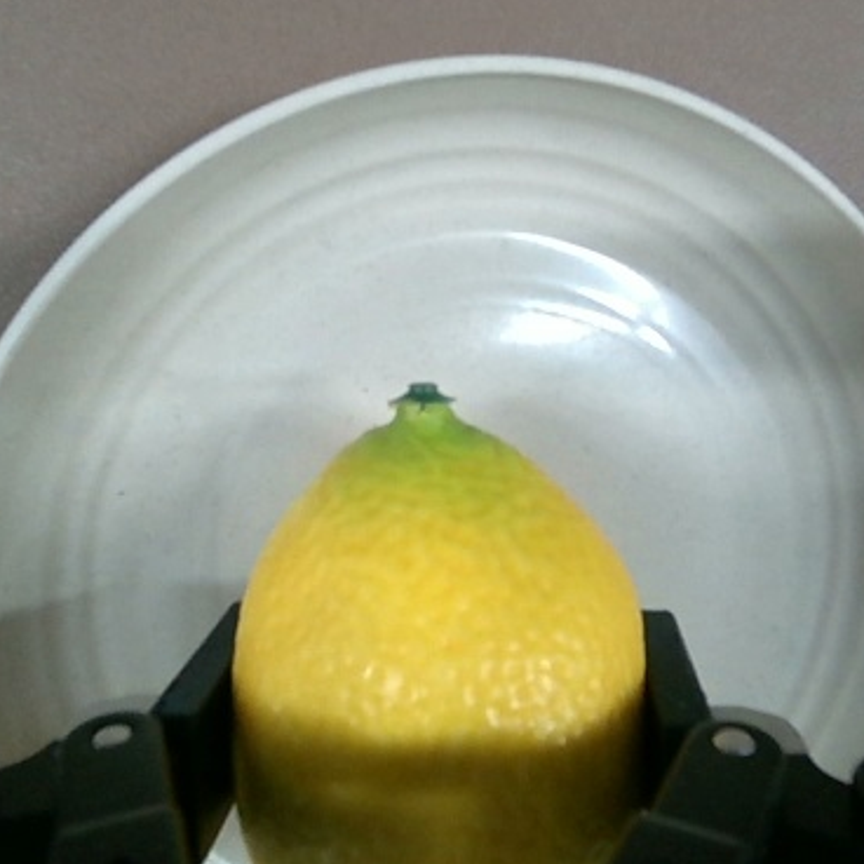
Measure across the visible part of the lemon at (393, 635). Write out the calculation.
Real size ~ 5.5 cm
Endpoints: (238, 635), (642, 635)
Size in pixels = 642 - 238 = 404 px
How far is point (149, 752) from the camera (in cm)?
10.8
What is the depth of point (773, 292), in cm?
17.9
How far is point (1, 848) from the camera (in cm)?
10.2
